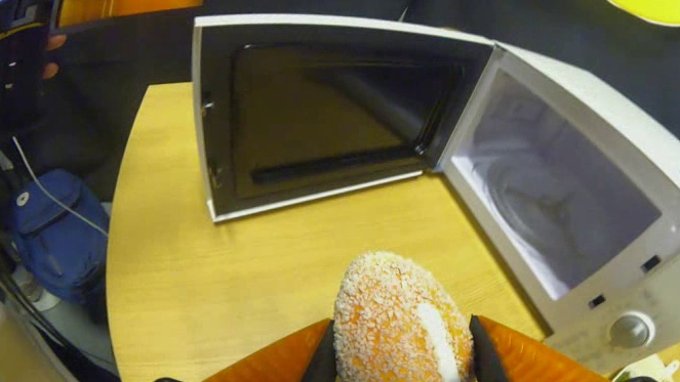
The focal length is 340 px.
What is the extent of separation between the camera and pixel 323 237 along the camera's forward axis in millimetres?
385

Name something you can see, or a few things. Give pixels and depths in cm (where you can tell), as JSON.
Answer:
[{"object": "microwave oven", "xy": [615, 222]}, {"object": "food", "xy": [402, 345], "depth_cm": 10.9}, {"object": "table", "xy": [226, 283], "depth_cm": 31.6}]

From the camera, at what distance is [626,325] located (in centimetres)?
18.2

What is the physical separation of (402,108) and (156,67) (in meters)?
1.03

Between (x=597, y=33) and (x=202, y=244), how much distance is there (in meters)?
0.85

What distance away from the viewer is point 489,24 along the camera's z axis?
67.7 centimetres

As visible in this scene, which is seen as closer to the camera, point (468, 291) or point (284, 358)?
point (284, 358)

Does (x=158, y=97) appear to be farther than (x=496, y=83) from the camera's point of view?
Yes

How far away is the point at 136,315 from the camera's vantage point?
26.1 cm

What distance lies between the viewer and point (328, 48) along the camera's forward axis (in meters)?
0.26

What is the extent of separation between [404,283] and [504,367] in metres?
0.06

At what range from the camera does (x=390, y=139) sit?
0.41 metres

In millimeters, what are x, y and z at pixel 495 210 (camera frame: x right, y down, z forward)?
(214, 31, 414)

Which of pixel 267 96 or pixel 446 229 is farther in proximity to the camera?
pixel 446 229

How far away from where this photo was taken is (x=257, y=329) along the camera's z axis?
285mm

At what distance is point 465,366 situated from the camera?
104 mm

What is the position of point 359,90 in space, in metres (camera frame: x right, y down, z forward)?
(0.017, -0.115, 0.318)

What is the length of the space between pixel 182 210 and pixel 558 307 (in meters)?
0.47
